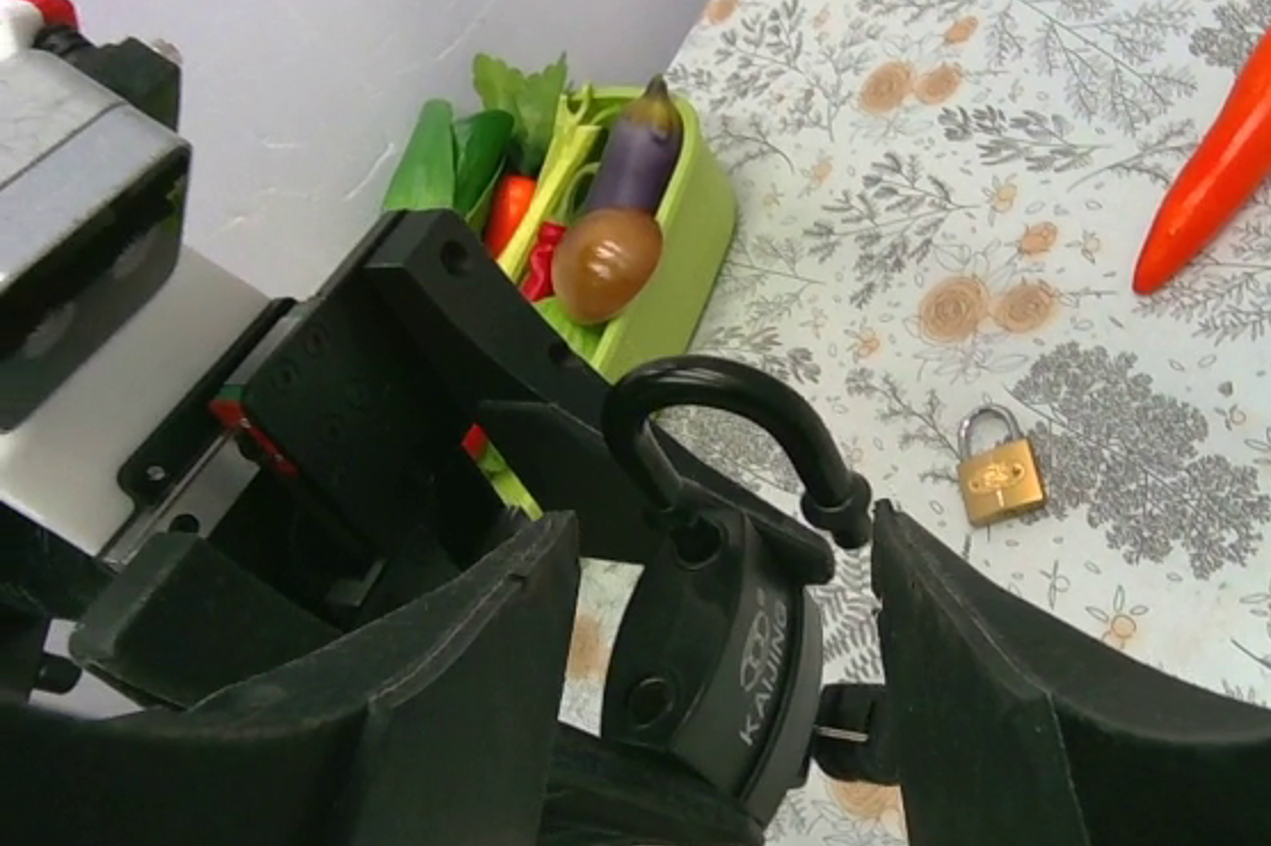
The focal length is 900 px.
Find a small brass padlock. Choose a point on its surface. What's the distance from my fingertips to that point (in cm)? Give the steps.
Where the fingertips would meet: at (724, 535), depth ≈ 14.9 cm
Small brass padlock: at (1002, 488), depth ≈ 41.0 cm
Ahead = object depth - fingertip depth = 41.0 - 14.9 = 26.1 cm
Right of the fingertips ≈ 12.5 cm
Down from the fingertips ≈ 1.2 cm
Straight-line distance = sqrt(ahead^2 + right^2 + down^2) = sqrt(26.1^2 + 12.5^2 + 1.2^2) = 29.0 cm
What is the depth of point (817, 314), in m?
0.54
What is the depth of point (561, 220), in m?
0.61
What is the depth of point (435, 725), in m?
0.08
